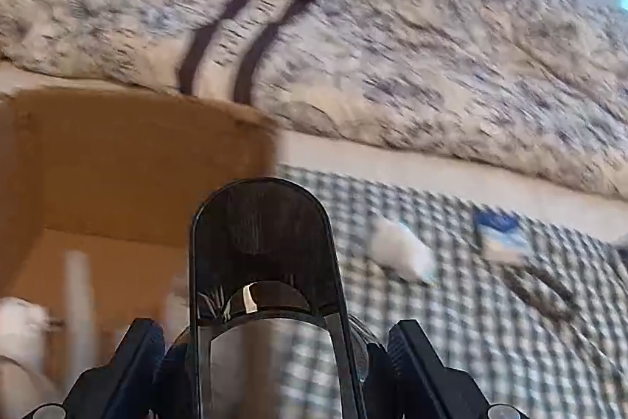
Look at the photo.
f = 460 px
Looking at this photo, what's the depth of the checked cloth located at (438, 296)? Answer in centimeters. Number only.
37.6
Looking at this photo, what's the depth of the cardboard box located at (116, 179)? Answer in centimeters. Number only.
34.5
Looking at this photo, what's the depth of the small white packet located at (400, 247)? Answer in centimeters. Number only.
37.5
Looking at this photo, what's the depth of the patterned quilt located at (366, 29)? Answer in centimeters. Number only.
74.8
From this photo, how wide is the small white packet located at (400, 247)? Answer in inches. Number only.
1.6
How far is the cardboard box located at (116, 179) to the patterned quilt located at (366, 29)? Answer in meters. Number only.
0.578
